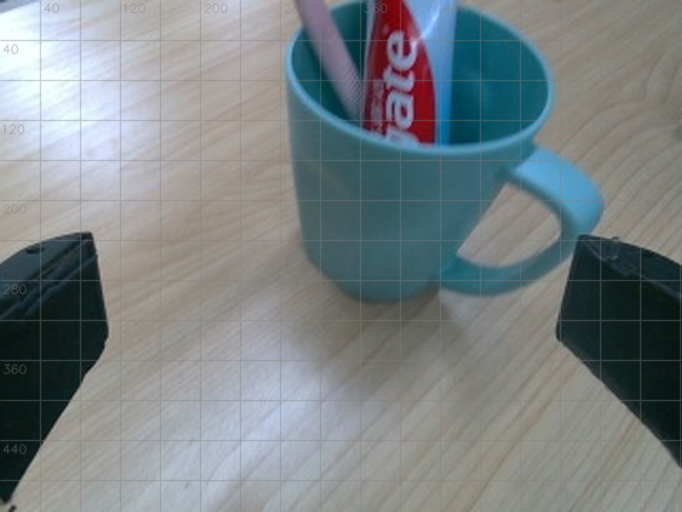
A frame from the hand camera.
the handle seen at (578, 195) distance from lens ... 14.1 centimetres.
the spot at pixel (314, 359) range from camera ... 19.9 centimetres.
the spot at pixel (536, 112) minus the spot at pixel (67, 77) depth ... -13.2 centimetres.
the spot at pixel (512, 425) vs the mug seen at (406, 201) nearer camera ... The mug seen at (406, 201).
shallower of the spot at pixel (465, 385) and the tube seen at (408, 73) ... The tube seen at (408, 73).
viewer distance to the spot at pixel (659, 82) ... 33.6 centimetres.
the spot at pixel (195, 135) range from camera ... 26.8 centimetres.
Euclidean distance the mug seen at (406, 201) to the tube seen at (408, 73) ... 4.3 centimetres.
